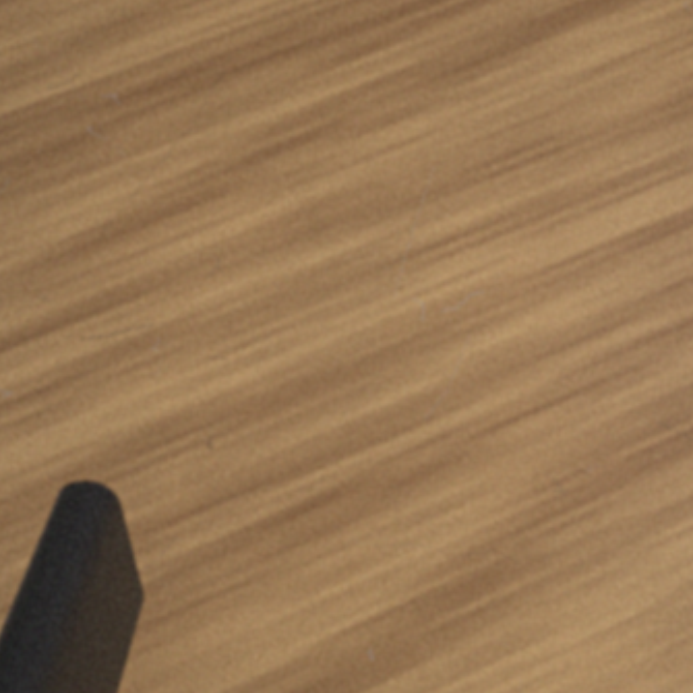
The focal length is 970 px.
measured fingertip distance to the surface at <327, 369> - 0.15 m
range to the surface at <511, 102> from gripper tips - 0.18 m
